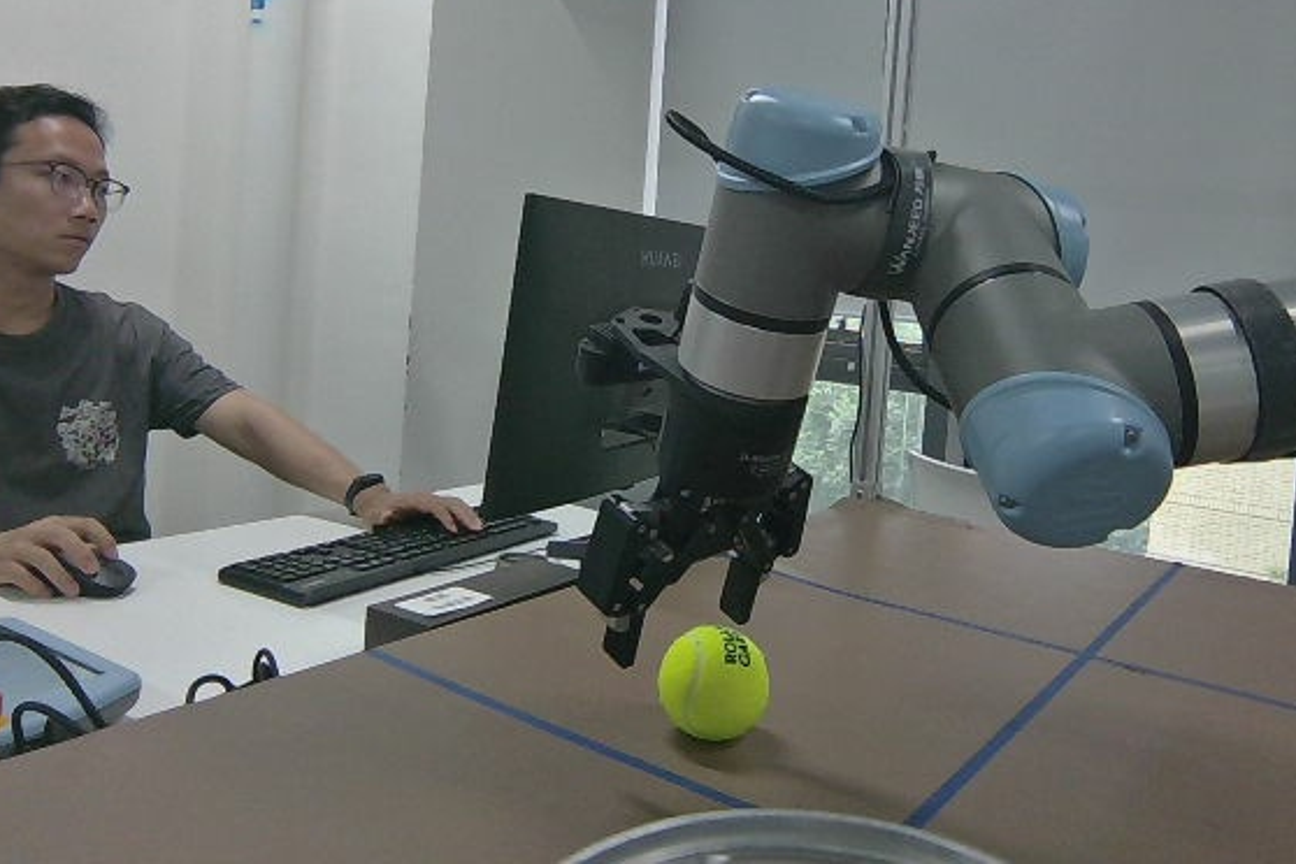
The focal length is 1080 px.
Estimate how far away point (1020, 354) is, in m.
0.439
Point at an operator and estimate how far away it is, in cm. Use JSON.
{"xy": [70, 379], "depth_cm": 145.0}
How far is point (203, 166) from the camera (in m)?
2.454
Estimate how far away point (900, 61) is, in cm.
142.3
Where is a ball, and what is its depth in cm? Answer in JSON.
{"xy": [716, 681], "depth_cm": 65.1}
